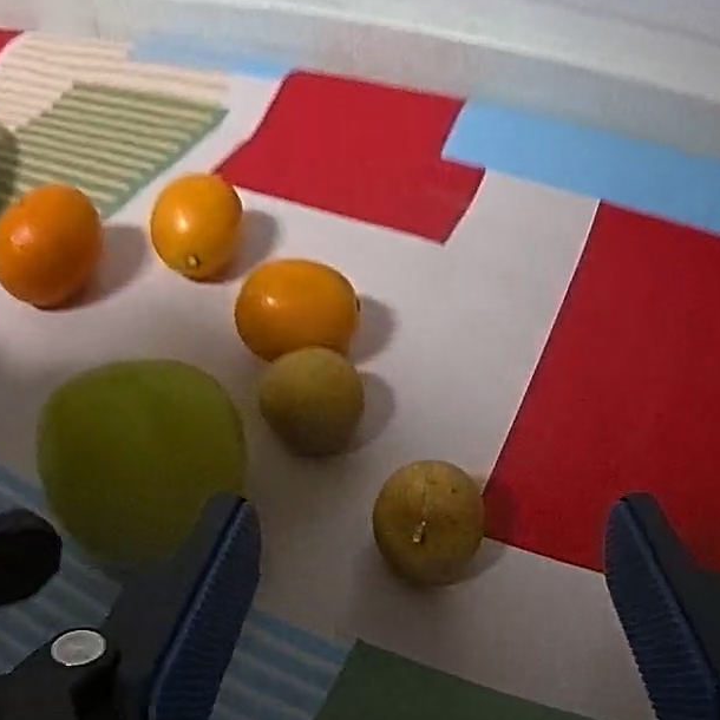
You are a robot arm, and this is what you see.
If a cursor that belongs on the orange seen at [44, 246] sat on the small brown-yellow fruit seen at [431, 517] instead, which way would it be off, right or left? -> Right.
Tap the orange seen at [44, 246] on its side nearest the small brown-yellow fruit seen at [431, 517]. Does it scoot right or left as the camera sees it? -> Left.
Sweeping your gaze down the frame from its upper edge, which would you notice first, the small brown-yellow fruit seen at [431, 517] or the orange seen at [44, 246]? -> The orange.
